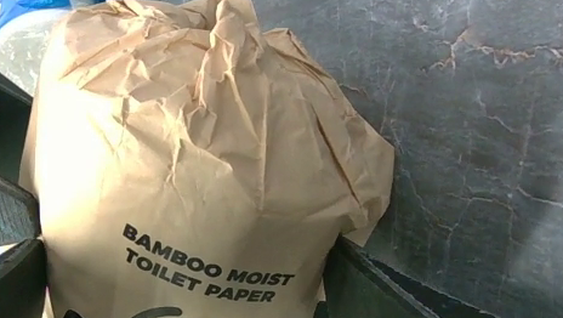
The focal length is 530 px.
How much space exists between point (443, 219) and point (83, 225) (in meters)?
0.092

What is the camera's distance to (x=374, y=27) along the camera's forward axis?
0.579 feet

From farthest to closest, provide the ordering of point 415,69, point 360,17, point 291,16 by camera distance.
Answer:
point 291,16 > point 360,17 > point 415,69

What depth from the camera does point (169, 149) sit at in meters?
0.112

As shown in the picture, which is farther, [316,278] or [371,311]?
[316,278]

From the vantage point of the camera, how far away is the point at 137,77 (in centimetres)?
11.8

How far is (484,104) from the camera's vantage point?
14.0cm

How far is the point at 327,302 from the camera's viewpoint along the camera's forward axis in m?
0.152

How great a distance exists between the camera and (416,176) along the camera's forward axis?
15.4 cm

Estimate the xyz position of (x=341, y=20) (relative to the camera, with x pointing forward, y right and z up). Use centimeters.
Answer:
(19.1, 2.0, 4.8)

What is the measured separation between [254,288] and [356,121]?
0.168ft

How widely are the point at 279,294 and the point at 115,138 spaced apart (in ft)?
0.183

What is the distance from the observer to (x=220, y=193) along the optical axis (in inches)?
4.44

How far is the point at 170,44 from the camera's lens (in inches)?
5.04

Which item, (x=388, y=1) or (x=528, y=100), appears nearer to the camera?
(x=528, y=100)

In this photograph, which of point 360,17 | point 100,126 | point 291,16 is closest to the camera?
point 100,126

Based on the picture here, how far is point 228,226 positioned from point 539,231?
0.068 m

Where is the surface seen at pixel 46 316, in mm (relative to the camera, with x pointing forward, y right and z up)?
(134, -65, -44)

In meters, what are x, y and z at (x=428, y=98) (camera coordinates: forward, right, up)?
(0.155, 0.040, 0.016)

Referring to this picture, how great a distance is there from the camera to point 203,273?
11.9 centimetres

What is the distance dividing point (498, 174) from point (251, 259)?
2.44 inches

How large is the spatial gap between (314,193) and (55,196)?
6.1 centimetres

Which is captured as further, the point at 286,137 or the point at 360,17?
the point at 360,17
